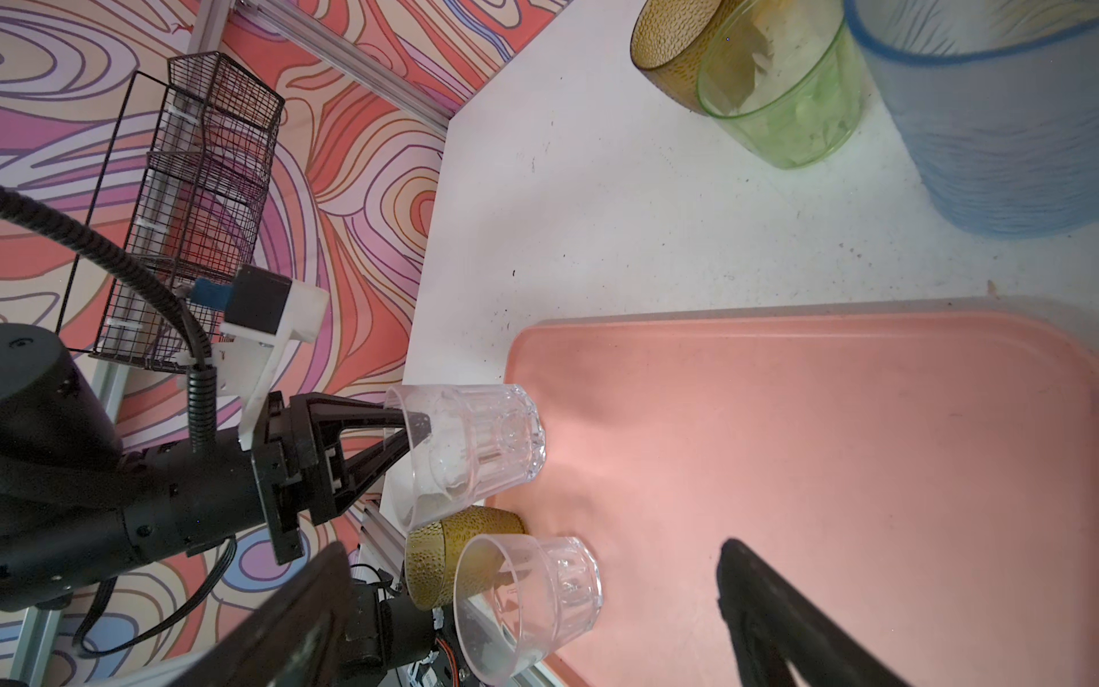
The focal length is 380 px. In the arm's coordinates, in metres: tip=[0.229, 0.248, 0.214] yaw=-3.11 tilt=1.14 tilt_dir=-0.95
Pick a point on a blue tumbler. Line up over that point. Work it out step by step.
Blue tumbler: at (975, 137)
Where the gripper would land: (797, 530)
Offset right in the image ≈ 0.105 m
Offset up in the image ≈ 0.111 m
Image right, in the arm's axes = (cos(yaw), sin(yaw)) = (cos(-3.11), sin(-3.11)) = (-1.000, -0.032)
Image up, in the arm's axes = (-sin(yaw), cos(yaw)) = (0.032, -1.000)
Move = offset right × image right + offset up × image up = 0.105 × (-1.000, -0.032) + 0.111 × (0.032, -1.000) = (-0.101, -0.114) m
Target = tip + move = (0.229, 0.248) + (-0.101, -0.114) = (0.128, 0.134) m
Distance to move = √((-0.101)² + (-0.114)²) = 0.152 m
Already lined up (within 0.02 m)? 0.152 ≥ 0.02, so no
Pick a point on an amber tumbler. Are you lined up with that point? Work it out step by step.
Amber tumbler: at (677, 27)
Where the gripper would land: (797, 530)
Offset right in the image ≈ 0.016 m (measured parallel to the ground, though from here the point appears left of the landing spot)
Offset up in the image ≈ 0.328 m
Image right, in the arm's axes = (cos(yaw), sin(yaw)) = (cos(-3.11), sin(-3.11)) = (-1.000, -0.032)
Image up, in the arm's axes = (-sin(yaw), cos(yaw)) = (0.032, -1.000)
Move = offset right × image right + offset up × image up = 0.016 × (-1.000, -0.032) + 0.328 × (0.032, -1.000) = (-0.006, -0.329) m
Target = tip + move = (0.229, 0.248) + (-0.006, -0.329) = (0.223, -0.081) m
Distance to move = √((-0.006)² + (-0.329)²) = 0.329 m
Lined up (within 0.02 m)? 0.329 ≥ 0.02, so no
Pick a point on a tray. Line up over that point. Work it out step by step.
Tray: at (883, 447)
Where the gripper would land: (797, 530)
Offset right in the image ≈ 0.047 m
Offset up in the image ≈ 0.037 m
Image right, in the arm's axes = (cos(yaw), sin(yaw)) = (cos(-3.11), sin(-3.11)) = (-1.000, -0.032)
Image up, in the arm's axes = (-sin(yaw), cos(yaw)) = (0.032, -1.000)
Move = offset right × image right + offset up × image up = 0.047 × (-1.000, -0.032) + 0.037 × (0.032, -1.000) = (-0.046, -0.039) m
Target = tip + move = (0.229, 0.248) + (-0.046, -0.039) = (0.183, 0.209) m
Distance to move = √((-0.046)² + (-0.039)²) = 0.060 m
Already lined up (within 0.02 m)? 0.060 ≥ 0.02, so no
